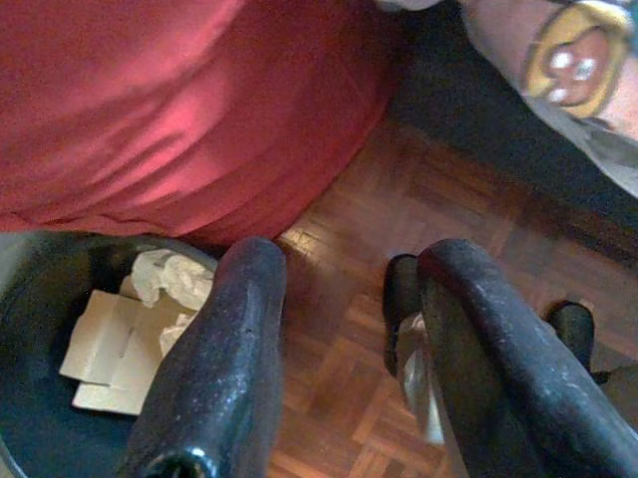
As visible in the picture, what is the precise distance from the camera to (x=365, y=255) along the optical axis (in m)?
0.645

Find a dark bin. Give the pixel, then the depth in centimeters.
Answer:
(39, 299), 43.1 centimeters

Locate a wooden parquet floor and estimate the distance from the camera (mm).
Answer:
[399,199], 639 mm

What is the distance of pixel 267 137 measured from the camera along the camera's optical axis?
0.362m

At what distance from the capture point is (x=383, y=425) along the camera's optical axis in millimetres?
647

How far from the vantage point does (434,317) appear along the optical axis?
0.092 metres

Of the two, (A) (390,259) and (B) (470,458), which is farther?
(A) (390,259)

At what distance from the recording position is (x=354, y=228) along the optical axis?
2.113 ft

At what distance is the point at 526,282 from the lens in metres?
0.631

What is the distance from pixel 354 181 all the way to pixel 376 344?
264 mm

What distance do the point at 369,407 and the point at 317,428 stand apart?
3.60 inches

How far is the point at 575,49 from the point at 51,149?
305 mm

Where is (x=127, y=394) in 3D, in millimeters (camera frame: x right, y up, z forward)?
(-240, -195, 495)

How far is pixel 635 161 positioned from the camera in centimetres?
37.3

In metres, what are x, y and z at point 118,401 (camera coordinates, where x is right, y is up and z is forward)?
(-0.248, -0.201, 0.489)

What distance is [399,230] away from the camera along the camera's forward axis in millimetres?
641

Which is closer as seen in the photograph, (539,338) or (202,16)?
(539,338)

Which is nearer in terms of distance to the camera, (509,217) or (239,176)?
(239,176)

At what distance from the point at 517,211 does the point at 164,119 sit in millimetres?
565
